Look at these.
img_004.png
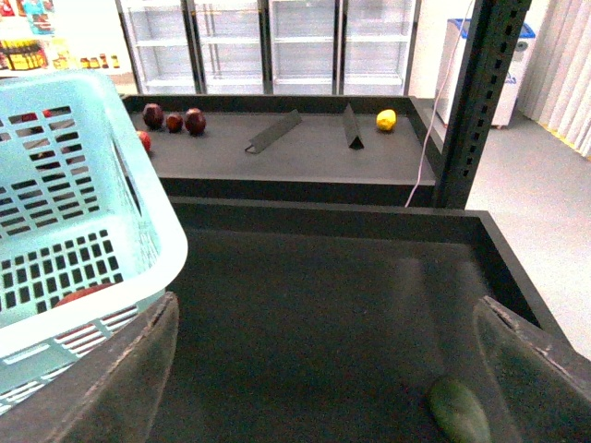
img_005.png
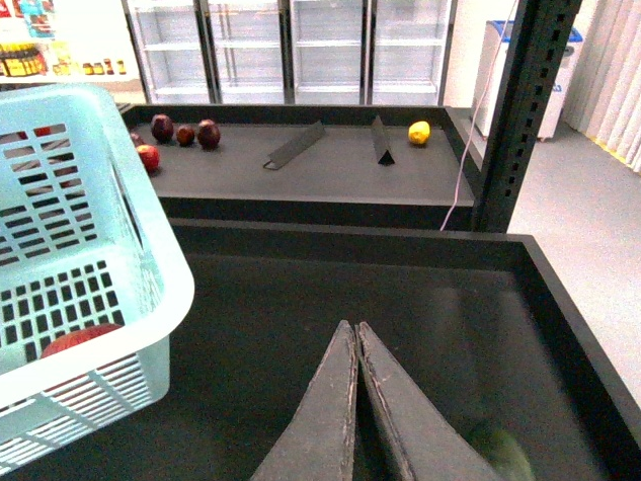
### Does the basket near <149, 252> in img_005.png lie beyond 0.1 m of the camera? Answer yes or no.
Yes

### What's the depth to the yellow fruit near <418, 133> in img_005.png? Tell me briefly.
Looks like 1.255 m.

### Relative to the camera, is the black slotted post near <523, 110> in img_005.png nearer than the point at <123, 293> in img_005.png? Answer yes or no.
No

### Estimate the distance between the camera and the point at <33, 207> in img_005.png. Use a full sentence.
The camera is 0.411 m from the point at <33, 207> in img_005.png.

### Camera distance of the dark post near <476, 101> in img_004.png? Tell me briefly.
About 0.629 m from the camera.

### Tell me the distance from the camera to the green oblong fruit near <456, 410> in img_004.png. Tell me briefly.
Maybe 0.430 m.

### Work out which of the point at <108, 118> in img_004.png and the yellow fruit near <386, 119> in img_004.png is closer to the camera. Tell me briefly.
The point at <108, 118> in img_004.png is nearer.

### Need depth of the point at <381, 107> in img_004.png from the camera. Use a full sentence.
The camera is 1.412 m from the point at <381, 107> in img_004.png.

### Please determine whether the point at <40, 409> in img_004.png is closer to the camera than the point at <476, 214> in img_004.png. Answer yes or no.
Yes

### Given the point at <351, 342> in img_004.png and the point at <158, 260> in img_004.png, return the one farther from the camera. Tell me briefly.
The point at <351, 342> in img_004.png is more distant.

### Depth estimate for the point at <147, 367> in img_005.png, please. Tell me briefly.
It's 0.264 m away.

